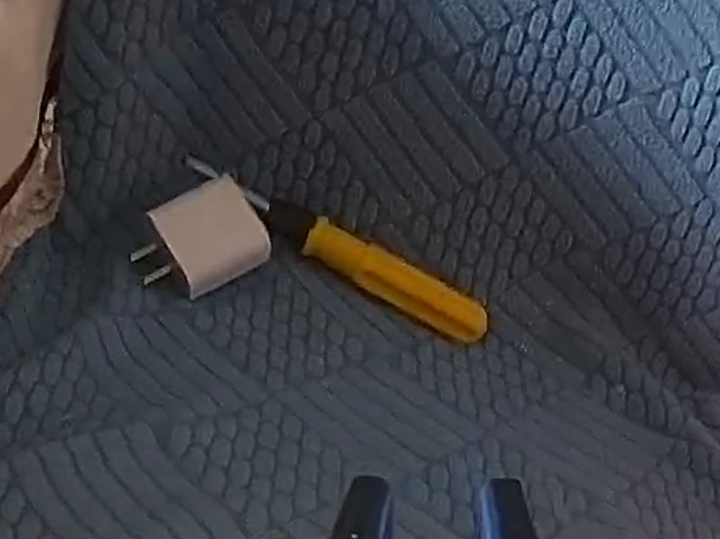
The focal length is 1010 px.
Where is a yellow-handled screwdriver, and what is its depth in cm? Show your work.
Pixel: (374, 270)
Opposite edges: (247, 196), (485, 333)
Size in pixels = sqrt((485 - 247)^2 + (333 - 196)^2) = 275 px
Real size ≈ 13.1 cm
Depth = focal length * real size / size in pixels = 1010 * 13.1 / 275 = 48.1 cm
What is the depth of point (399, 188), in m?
0.475
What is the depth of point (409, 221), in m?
0.483
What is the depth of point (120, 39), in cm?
41.9
